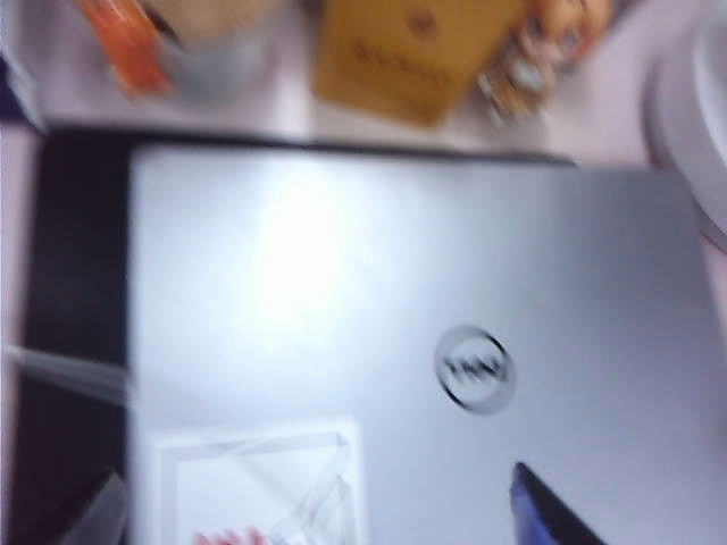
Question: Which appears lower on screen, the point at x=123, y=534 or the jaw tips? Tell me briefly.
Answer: The point at x=123, y=534 is lower in the picture.

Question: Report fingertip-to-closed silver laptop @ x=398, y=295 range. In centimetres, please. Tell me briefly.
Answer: approx 17.2 cm

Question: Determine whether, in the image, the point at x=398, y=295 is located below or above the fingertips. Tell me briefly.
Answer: In the image, the point at x=398, y=295 is above the fingertips.

